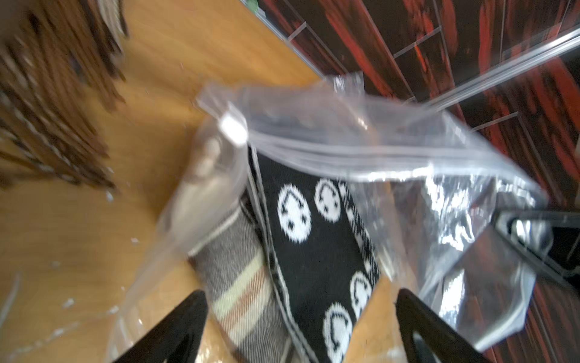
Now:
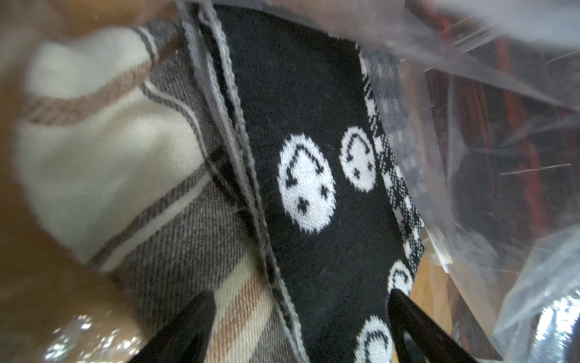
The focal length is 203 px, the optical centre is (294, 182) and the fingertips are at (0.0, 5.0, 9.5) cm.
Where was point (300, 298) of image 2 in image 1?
[288, 280]
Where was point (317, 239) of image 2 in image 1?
[299, 246]
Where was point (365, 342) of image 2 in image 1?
[329, 318]
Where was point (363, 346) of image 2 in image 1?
[327, 319]
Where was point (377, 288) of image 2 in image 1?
[341, 285]
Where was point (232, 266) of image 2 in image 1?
[251, 259]
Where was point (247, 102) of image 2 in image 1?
[263, 170]
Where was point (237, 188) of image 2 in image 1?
[253, 215]
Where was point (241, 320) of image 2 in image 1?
[254, 294]
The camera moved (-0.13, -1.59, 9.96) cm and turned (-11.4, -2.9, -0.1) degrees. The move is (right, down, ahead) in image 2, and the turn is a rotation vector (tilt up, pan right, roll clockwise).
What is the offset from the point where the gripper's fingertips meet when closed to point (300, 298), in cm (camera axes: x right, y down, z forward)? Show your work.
Same point in image 1: (288, 280)
Lens distortion: small
Corrected for the turn = (288, 280) rotated by (11.4, 2.9, 0.1) degrees = (298, 234)
Disparity in y = 234 - 298 = -64 px
Pixels from centre = 234 - 182 = 52 px
Depth = (focal length * move down - pixels from centre * move ahead) / disparity = (203 * (-1.59) - 52 * 9.96) / (-64) = (-322.77 - 517.92) / (-64) = -840.69 / (-64) = 13.1 cm
Right of the camera: about 0.4 cm
Down from the camera: about 7.0 cm
From the fingertips = (right, down, depth) - fingertips = (0.4, 7.0, 13.1) - (0.0, 5.0, 9.5) = (0.4, 2.0, 3.6) cm
Would the fingertips close on that exact spot? no
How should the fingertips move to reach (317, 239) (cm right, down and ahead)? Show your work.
Same point in image 1: (299, 246)
Lens distortion: small, but non-square pixels can throw off triangulation
Depth: about 14.1 cm
Right of the camera: about 1.6 cm
Down from the camera: about 3.7 cm
From the fingertips = (right, down, depth) - fingertips = (1.6, 3.7, 14.1) - (0.0, 5.0, 9.5) = (1.6, -1.3, 4.6) cm
Would the fingertips close on that exact spot? no
